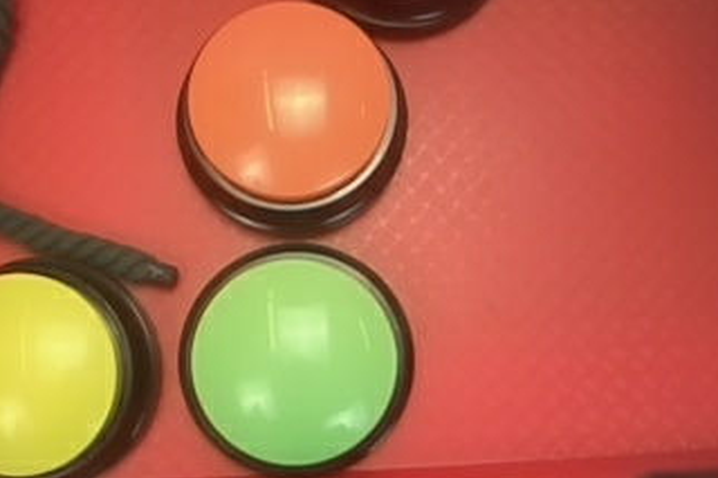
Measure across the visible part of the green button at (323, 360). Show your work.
True span ~ 7.8 cm
Edge pixels: (182, 360), (409, 360)
Apparent span = 409 - 182 = 227 px
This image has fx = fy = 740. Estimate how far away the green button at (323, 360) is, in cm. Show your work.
Distance from the camera = focal length * true span / apparent span = 740 * 7.8 / 227 = 25.4 cm
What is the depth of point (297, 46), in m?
0.256
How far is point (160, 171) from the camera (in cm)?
28.6
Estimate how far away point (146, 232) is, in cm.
28.5
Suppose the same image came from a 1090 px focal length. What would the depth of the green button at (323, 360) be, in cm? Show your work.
Distance from the camera = focal length * true span / apparent span = 1090 * 7.8 / 227 = 37.5 cm
